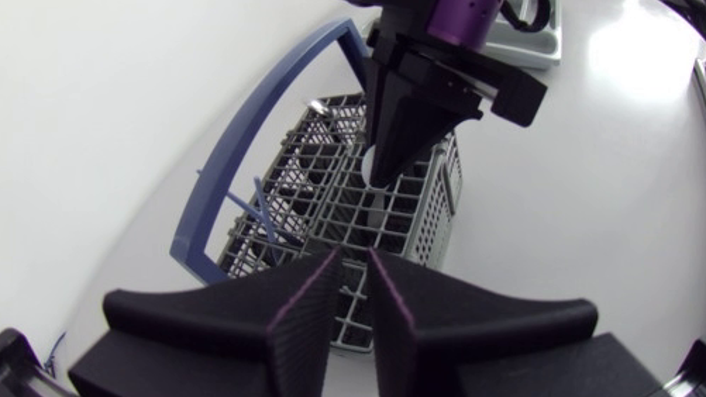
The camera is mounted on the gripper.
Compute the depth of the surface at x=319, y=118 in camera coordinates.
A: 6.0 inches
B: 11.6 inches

B: 11.6 inches

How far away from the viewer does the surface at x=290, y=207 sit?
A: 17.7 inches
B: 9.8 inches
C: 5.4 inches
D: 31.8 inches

B: 9.8 inches

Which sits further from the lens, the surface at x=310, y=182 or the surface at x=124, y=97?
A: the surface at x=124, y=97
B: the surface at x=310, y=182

A: the surface at x=124, y=97

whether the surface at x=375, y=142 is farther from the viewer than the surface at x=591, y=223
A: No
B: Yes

A: No

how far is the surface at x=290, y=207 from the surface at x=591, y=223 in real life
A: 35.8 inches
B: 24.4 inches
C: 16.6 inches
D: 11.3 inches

D: 11.3 inches

